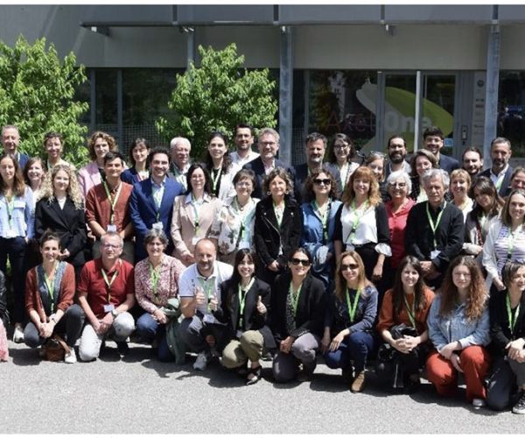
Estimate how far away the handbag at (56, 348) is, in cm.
726.2
